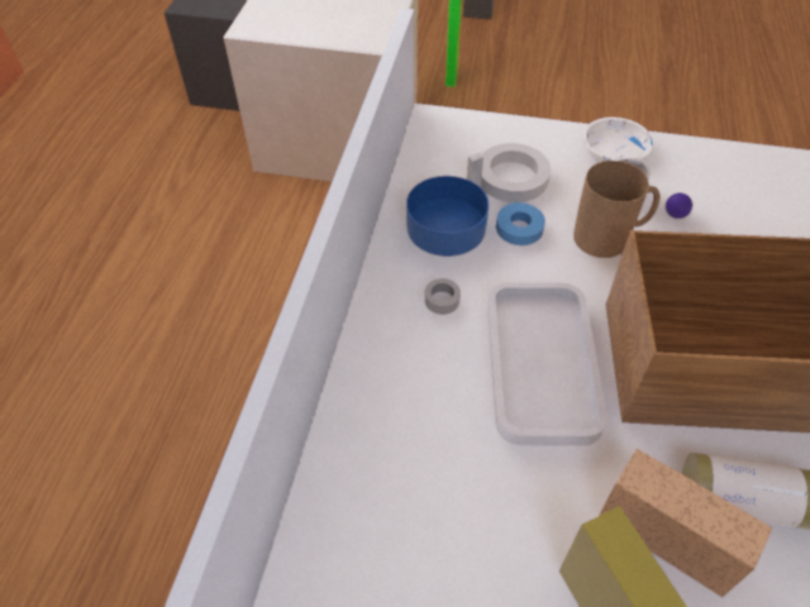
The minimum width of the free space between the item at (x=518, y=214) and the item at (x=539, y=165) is 2.0 centimetres.
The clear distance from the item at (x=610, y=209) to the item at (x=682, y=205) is 5.1 centimetres.
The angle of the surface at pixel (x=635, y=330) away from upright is 0 degrees.
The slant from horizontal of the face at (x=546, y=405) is 0 degrees.
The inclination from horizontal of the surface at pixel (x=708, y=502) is 0 degrees.
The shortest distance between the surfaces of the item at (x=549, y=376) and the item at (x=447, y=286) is 3.8 centimetres.
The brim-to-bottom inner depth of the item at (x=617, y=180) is 11.1 centimetres.
